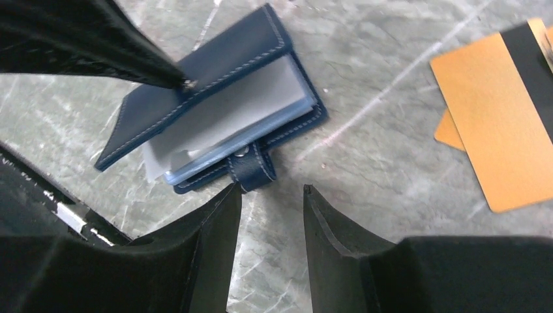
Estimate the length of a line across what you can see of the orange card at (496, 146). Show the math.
Actual size ~ 8.9 cm
Edge pixels: (489, 36), (501, 211)
Size in pixels = sqrt((501 - 489)**2 + (211 - 36)**2) = 175 px
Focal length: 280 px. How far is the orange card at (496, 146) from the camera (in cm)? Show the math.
Depth = focal length * actual size / size in pixels = 280 * 8.9 / 175 = 14.2 cm
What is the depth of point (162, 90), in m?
0.146
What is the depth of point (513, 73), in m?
0.141
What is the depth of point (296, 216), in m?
0.166
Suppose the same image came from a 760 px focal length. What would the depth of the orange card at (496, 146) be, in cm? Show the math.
Depth = focal length * actual size / size in pixels = 760 * 8.9 / 175 = 38.7 cm
